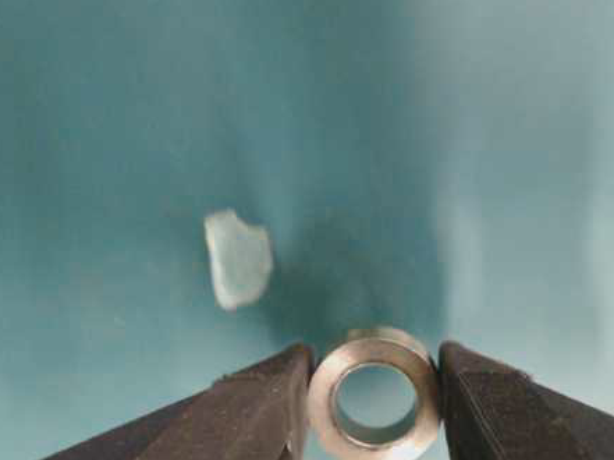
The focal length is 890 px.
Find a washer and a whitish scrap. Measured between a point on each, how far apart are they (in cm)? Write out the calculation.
Washer: at (378, 455), depth ≈ 16.3 cm
Whitish scrap: at (237, 257), depth ≈ 17.5 cm
Offset across the image ≈ 4.7 cm
Depth offset = 17.5 - 16.3 = 1.2 cm
Distance = sqrt(offset across the image^2 + depth offset^2) = sqrt(4.7^2 + 1.2^2) = 4.9 cm
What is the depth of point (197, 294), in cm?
17.7
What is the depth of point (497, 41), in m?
0.166
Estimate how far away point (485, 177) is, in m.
0.173
